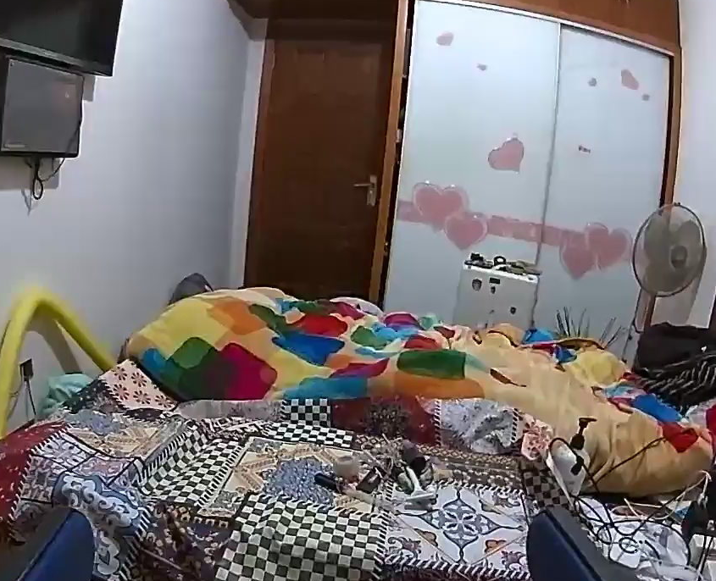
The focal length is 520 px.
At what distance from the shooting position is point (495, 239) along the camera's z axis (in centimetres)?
260.7

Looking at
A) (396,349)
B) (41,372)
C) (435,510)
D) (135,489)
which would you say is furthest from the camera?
(41,372)

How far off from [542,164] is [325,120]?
139.6 centimetres

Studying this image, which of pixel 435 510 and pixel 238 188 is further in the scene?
pixel 238 188

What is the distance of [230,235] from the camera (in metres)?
3.334

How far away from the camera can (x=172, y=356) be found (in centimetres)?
112.0

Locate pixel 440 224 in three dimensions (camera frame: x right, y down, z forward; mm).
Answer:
(419, -339, 2622)

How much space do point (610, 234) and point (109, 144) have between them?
7.927ft

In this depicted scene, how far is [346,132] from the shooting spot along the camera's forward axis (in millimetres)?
3200

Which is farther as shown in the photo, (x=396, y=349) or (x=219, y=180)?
(x=219, y=180)

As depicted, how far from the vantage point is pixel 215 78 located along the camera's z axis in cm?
271.4

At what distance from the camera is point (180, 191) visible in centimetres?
250.8

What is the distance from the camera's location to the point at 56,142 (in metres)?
1.373

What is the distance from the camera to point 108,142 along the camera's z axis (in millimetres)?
1798

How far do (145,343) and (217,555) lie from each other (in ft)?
2.318

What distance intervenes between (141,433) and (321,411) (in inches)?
14.35

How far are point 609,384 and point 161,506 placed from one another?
133.2 centimetres

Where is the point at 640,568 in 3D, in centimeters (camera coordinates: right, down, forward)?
(48.1, 43.3, 67.5)

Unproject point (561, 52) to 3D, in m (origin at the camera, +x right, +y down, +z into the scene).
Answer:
(1.085, -1.289, 2.413)

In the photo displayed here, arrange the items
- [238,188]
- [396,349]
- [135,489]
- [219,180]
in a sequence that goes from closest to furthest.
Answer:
[135,489] < [396,349] < [219,180] < [238,188]

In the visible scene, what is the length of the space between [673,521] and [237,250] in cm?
304.8

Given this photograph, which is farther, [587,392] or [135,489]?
[587,392]

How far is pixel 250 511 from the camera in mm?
632
